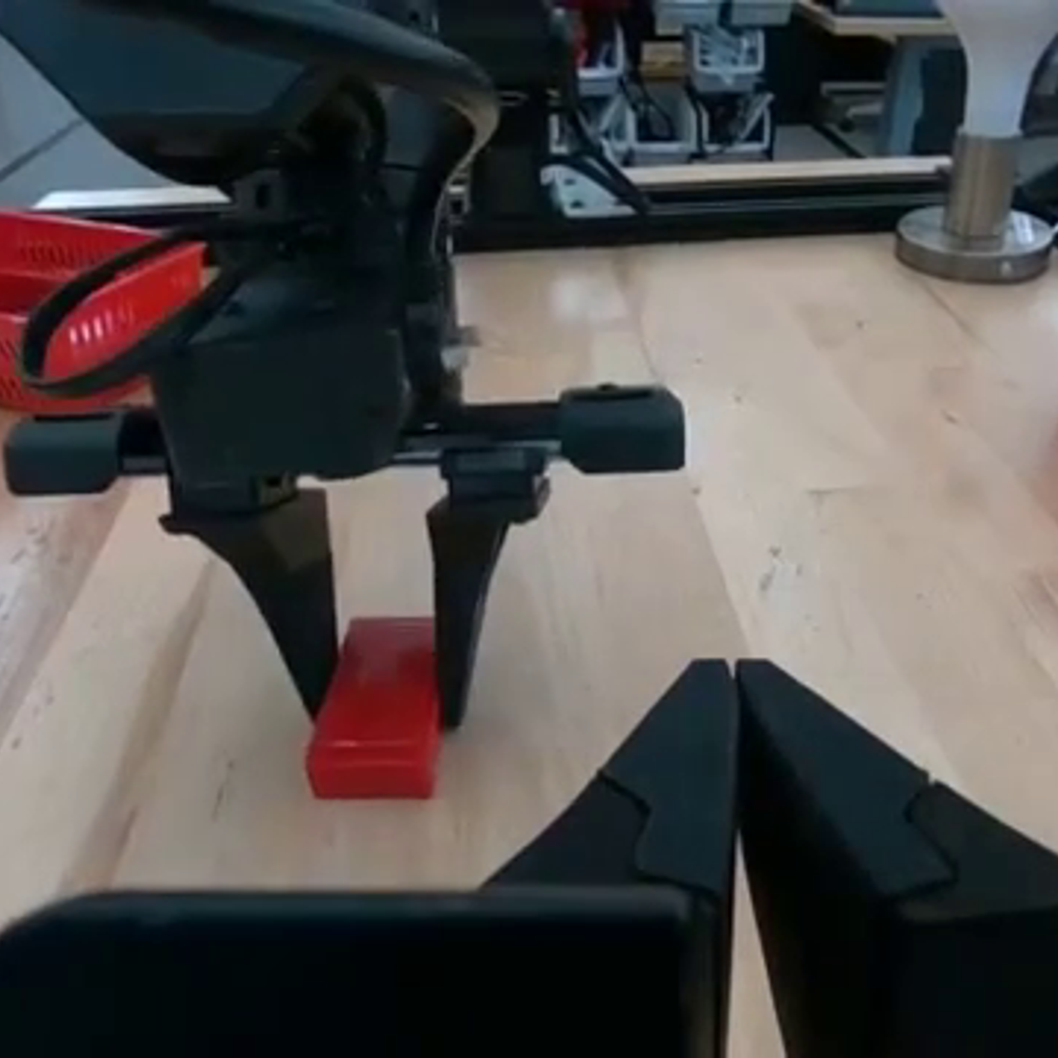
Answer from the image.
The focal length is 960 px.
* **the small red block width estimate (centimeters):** 3
